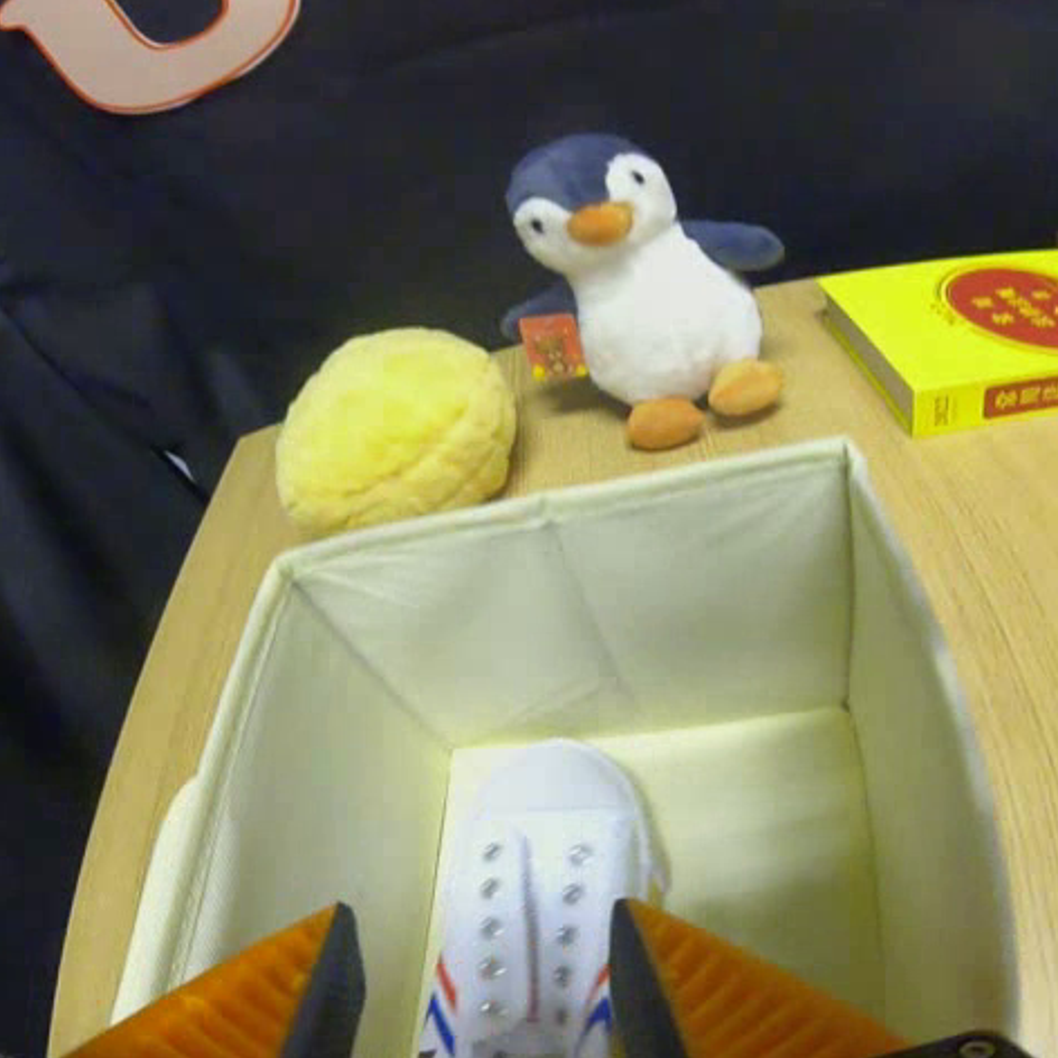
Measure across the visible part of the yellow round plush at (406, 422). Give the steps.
Real size ≈ 16.0 cm
Edge pixels: (275, 449), (519, 400)
Apparent size = √((519 − 275)² + (449 − 400)²) = 249 px
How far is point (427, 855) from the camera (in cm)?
29.9
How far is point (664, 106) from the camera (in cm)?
49.2
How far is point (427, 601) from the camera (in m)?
0.265
